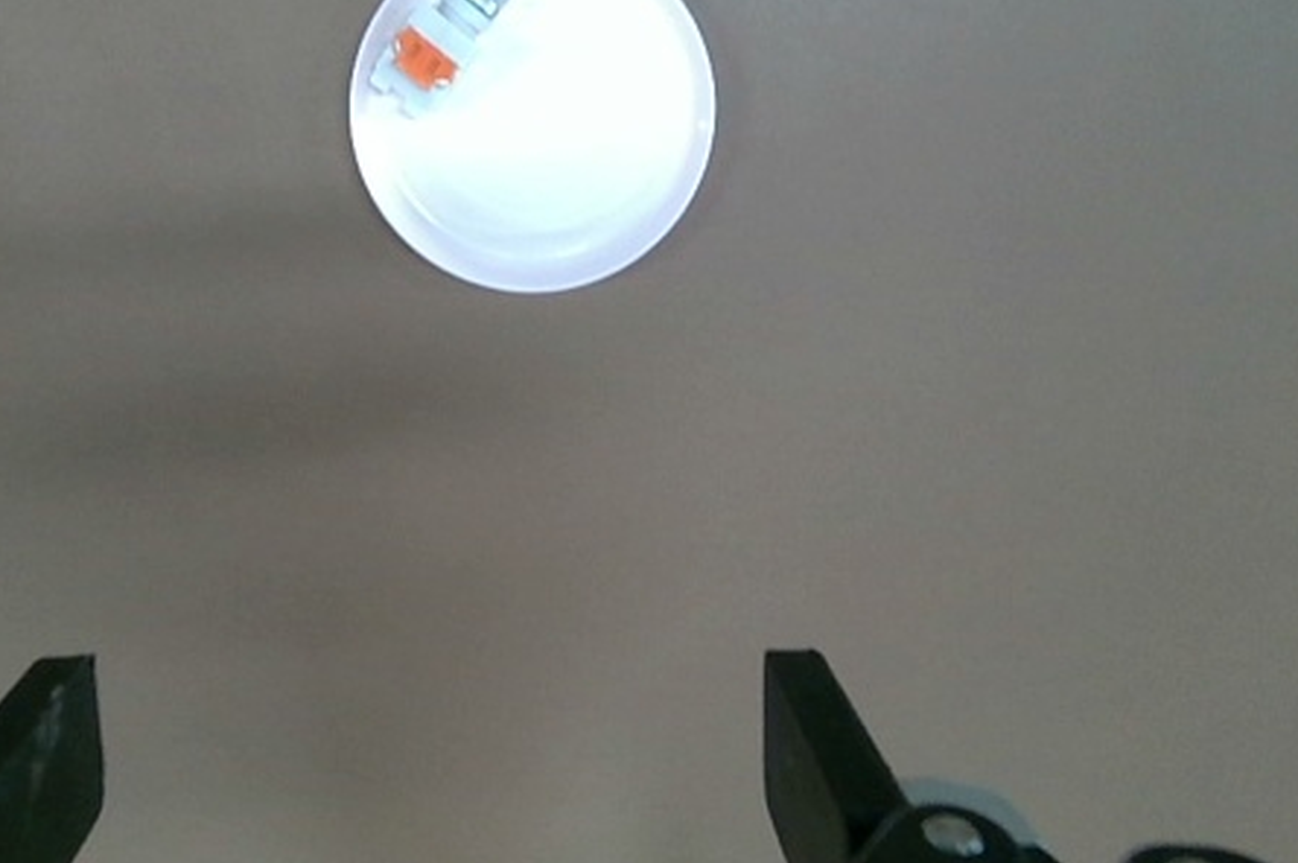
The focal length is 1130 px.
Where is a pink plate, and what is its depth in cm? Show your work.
Location: (573, 188)
Edges: (348, 109), (716, 109)
Size in the image = 716 - 348 = 368 px
Actual size: about 18.7 cm
Depth = focal length * actual size / size in the image = 1130 * 18.7 / 368 = 57.4 cm
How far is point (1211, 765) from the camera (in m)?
0.638
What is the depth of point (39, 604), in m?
0.645
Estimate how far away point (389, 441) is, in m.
0.621
